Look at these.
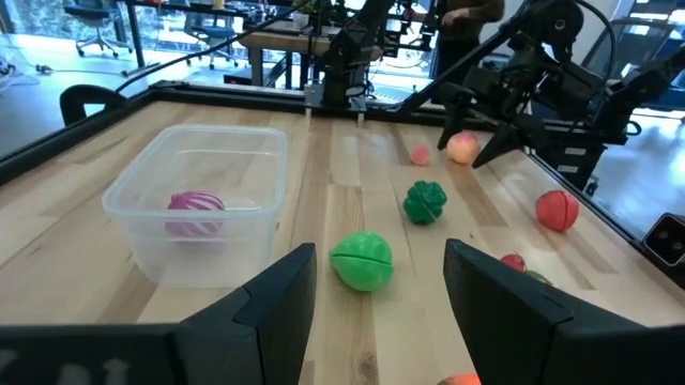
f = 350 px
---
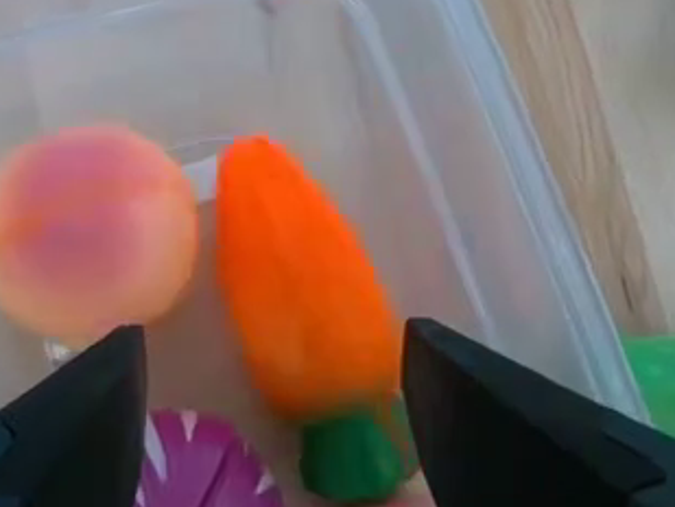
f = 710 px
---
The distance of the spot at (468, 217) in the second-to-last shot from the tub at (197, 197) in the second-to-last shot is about 31 cm.
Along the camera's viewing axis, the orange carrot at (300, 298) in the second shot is 16 cm out.
